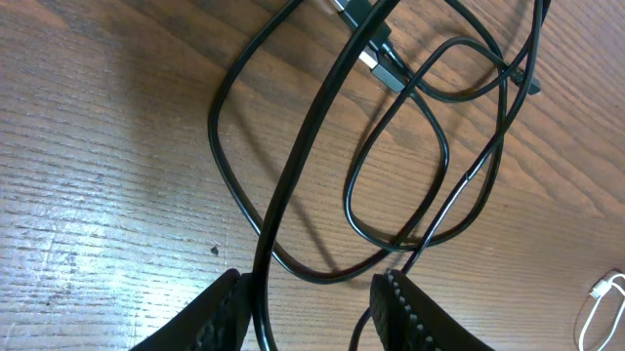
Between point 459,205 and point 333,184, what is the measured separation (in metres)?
0.106

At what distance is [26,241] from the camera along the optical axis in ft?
0.413

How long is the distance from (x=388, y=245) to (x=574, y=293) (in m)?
0.277

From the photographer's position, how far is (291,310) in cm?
18.7

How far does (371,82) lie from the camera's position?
17.5cm

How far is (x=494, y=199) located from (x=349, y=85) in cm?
15.5

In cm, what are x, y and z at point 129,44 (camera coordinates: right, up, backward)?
(-7.4, 5.3, -12.5)

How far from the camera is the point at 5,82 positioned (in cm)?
11.3

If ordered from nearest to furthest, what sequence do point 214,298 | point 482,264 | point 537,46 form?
point 214,298
point 537,46
point 482,264

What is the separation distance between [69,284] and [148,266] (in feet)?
0.101

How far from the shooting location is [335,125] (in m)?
0.171

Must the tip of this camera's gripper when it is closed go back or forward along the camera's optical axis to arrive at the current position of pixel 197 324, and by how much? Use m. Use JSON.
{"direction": "back", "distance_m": 0.033}

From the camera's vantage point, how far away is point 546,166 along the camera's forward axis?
0.261m

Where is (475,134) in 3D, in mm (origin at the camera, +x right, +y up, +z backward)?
(110, 29, -217)

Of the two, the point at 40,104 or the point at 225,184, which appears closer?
the point at 40,104

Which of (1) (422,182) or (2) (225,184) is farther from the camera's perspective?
(1) (422,182)

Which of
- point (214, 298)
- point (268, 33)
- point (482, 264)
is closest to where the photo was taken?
point (214, 298)

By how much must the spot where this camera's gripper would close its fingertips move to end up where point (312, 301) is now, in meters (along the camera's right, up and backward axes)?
(-0.001, -0.043, -0.096)

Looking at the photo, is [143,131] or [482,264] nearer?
[143,131]

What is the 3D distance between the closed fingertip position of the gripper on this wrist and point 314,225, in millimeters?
85

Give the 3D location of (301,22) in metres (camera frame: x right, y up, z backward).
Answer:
(-0.007, 0.074, -0.152)

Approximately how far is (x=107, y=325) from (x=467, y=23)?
25.5cm

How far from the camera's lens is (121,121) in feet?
0.427

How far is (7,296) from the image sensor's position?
128 millimetres

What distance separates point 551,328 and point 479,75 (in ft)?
0.960

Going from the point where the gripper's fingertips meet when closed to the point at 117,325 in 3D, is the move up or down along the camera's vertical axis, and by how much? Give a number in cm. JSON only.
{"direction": "down", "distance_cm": 3.7}

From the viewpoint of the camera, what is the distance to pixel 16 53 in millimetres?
112
